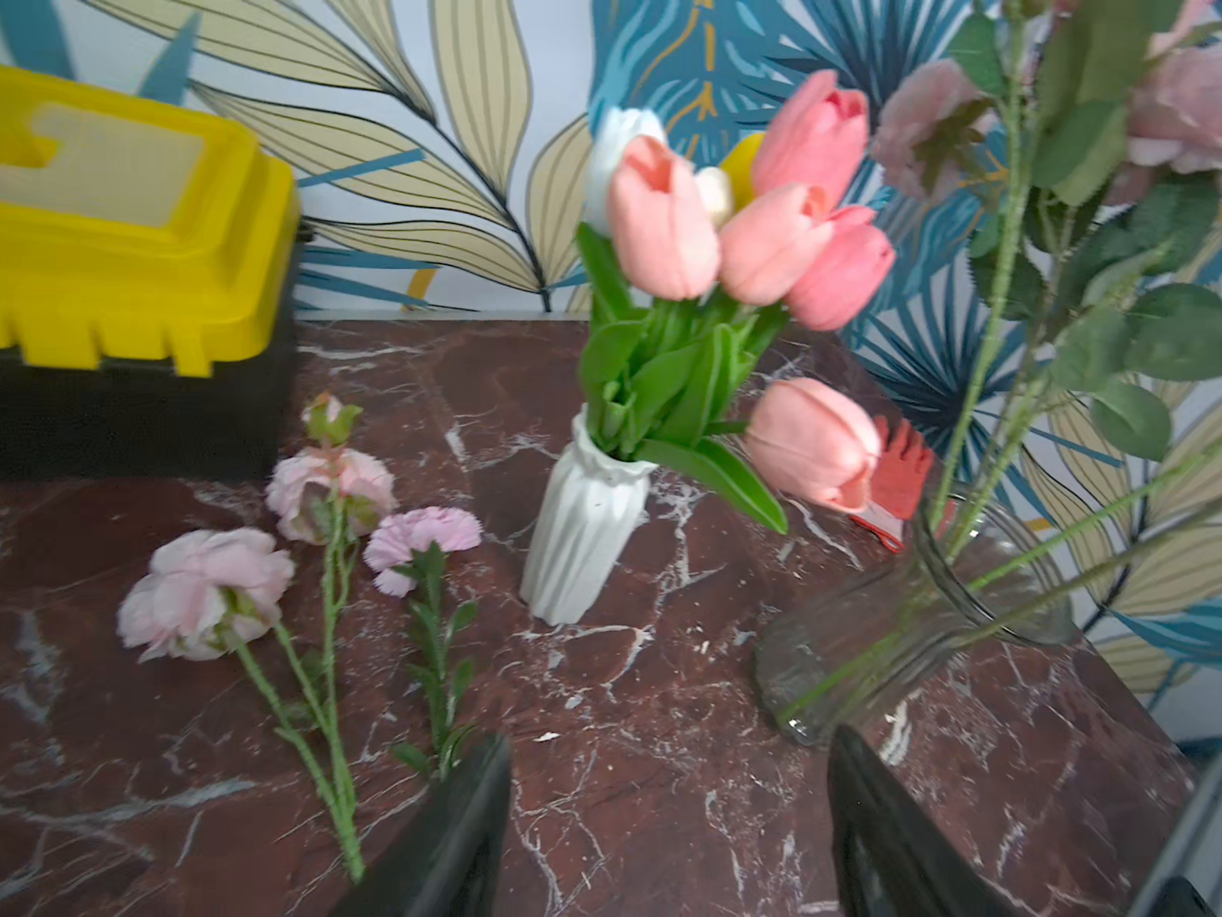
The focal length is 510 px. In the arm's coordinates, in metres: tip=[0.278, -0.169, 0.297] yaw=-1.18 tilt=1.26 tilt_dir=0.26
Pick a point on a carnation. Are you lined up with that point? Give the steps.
Carnation: pixel (422, 536)
Where the gripper would land if it went straight down: (471, 907)
Gap right in the image ≈ -0.084 m
Gap up in the image ≈ 0.175 m
Image right, in the arm's axes = (cos(yaw), sin(yaw)) = (cos(-1.18), sin(-1.18)) = (0.381, -0.925)
Image up, in the arm's axes = (-sin(yaw), cos(yaw)) = (0.925, 0.381)
Move = gap right * image right + gap up * image up = -0.084 * (0.381, -0.925) + 0.175 * (0.925, 0.381) = (0.130, 0.144) m
Target = tip + move = (0.278, -0.169) + (0.130, 0.144) = (0.408, -0.025) m
Distance to move = sqrt(0.130^2 + 0.144^2) = 0.194 m
Lined up (within 0.02 m)? 0.194 >= 0.02, so no
